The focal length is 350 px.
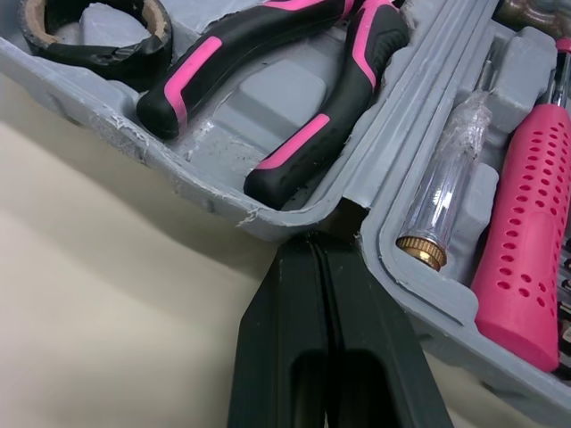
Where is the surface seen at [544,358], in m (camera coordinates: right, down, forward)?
(0.058, 0.032, 0.075)

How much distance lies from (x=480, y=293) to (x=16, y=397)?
108 millimetres

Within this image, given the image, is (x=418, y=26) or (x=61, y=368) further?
(x=418, y=26)

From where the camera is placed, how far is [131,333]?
0.274ft

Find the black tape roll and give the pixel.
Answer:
(94, 30)

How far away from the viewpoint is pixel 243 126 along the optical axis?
105mm

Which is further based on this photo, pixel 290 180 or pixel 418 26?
pixel 418 26

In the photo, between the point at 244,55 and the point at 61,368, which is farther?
the point at 244,55

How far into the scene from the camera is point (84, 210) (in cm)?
9.0

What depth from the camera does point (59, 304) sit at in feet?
0.273

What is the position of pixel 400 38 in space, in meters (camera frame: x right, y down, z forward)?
(0.041, -0.063, 0.121)

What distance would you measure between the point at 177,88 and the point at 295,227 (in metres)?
0.047

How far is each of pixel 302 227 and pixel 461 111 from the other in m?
0.074

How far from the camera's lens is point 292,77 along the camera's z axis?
111 millimetres

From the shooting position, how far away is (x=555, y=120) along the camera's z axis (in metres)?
0.119

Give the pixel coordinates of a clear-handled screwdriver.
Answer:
[451,191]

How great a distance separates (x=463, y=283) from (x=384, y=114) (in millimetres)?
55

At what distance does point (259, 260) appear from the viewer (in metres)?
0.094

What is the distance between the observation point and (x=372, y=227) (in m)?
0.082
